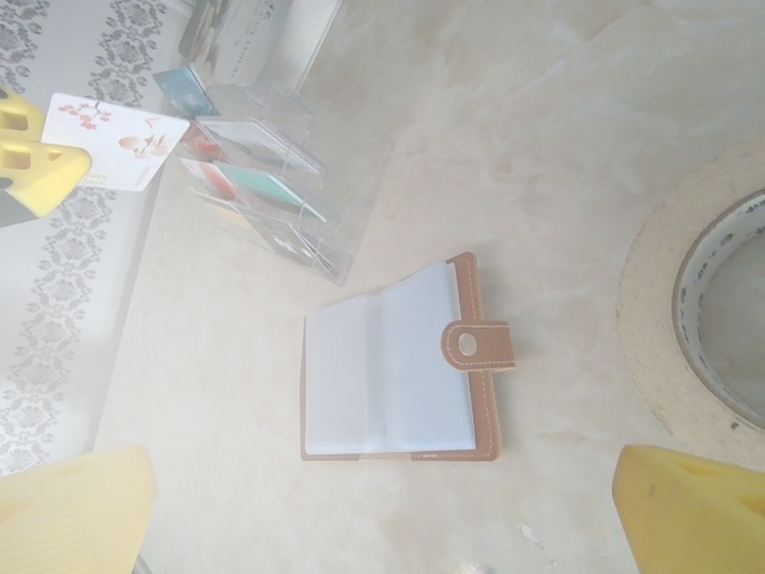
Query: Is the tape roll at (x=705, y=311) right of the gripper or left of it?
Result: right
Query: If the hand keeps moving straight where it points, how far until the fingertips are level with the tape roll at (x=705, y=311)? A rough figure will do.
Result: approx. 9 cm
